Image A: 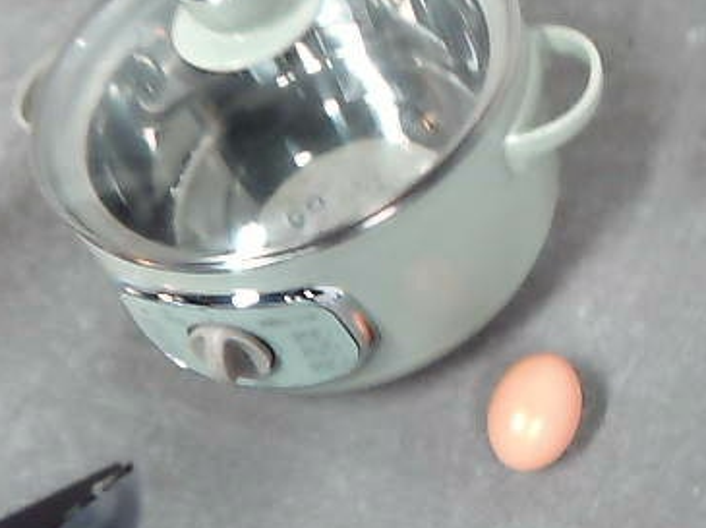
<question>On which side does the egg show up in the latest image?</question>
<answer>Right</answer>
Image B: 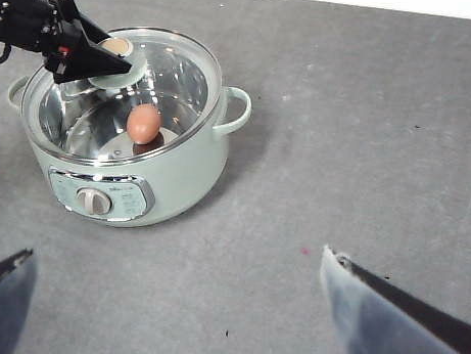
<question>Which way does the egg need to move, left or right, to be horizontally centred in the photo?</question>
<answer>Right</answer>
